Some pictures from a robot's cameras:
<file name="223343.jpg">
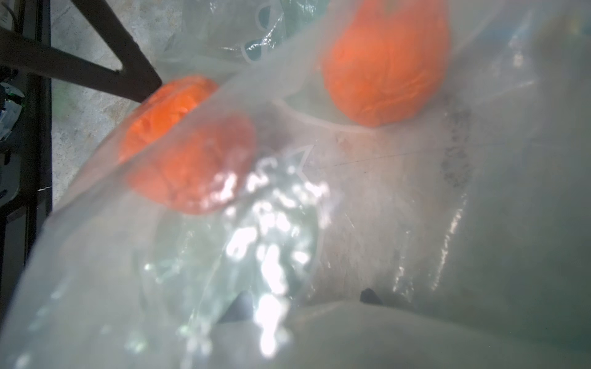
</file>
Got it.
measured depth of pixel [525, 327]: 4 in
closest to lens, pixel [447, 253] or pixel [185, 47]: pixel [447, 253]
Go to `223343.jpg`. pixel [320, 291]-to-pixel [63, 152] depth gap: 3 in
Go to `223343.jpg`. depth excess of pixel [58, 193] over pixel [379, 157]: 2 in
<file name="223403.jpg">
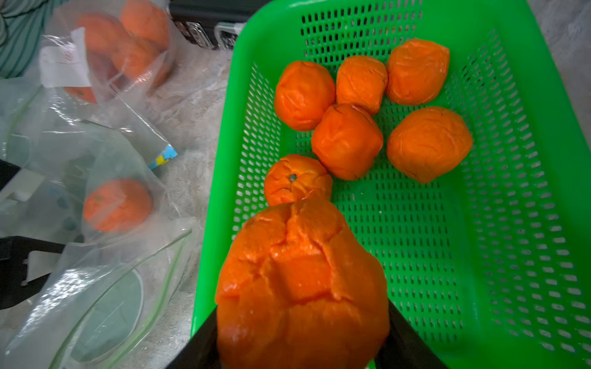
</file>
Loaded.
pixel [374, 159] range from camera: 10 in
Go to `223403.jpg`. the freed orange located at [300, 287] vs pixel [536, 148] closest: the freed orange located at [300, 287]
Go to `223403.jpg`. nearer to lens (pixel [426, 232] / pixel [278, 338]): pixel [278, 338]
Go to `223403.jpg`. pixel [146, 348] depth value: 9 in
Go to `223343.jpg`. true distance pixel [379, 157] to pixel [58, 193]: 10 in
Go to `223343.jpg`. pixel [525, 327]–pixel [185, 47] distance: 11 in
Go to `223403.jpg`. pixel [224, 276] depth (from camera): 3 in
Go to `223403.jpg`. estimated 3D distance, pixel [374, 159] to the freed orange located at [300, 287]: 8 in
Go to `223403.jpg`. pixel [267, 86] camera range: 10 in
